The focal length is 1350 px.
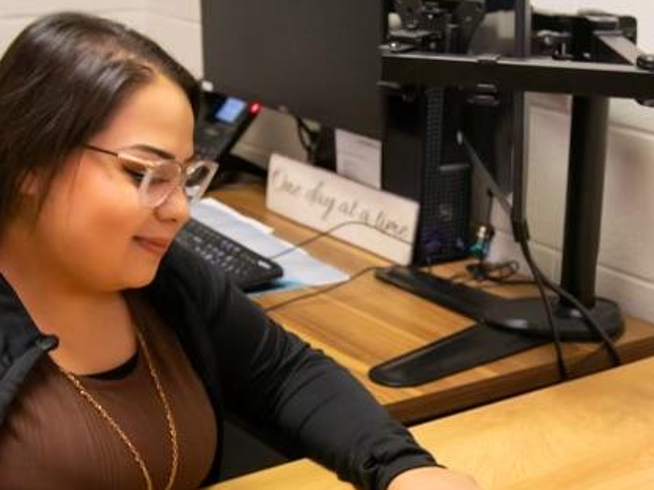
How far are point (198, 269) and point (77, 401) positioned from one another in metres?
0.28

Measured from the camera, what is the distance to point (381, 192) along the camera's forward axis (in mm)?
2457

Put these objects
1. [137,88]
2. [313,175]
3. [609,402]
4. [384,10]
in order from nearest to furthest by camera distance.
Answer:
1. [137,88]
2. [609,402]
3. [384,10]
4. [313,175]

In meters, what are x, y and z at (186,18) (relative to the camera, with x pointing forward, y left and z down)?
(3.20, 0.32, -0.53)

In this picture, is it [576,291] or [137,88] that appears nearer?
[137,88]

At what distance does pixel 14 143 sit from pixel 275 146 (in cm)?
153

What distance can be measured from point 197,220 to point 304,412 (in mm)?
925

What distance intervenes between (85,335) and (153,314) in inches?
5.3

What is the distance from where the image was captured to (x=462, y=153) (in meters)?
2.37

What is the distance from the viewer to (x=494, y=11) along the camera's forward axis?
78.0 inches

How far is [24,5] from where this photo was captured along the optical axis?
3154mm

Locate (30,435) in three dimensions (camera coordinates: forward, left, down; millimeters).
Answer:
(1483, 322, 208)

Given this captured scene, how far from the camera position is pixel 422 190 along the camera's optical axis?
7.74 feet

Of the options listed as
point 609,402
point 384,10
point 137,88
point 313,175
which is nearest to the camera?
point 137,88

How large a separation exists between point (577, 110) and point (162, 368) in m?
0.78

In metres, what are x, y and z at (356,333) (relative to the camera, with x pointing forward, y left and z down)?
(2.06, -0.04, 0.14)

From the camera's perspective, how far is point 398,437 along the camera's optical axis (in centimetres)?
162

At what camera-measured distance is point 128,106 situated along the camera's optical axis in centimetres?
151

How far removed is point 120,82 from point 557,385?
2.64 ft

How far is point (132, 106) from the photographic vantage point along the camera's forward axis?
1.51 metres

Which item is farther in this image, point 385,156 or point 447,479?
point 385,156

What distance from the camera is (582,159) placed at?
2052 millimetres

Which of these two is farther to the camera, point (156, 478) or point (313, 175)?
point (313, 175)
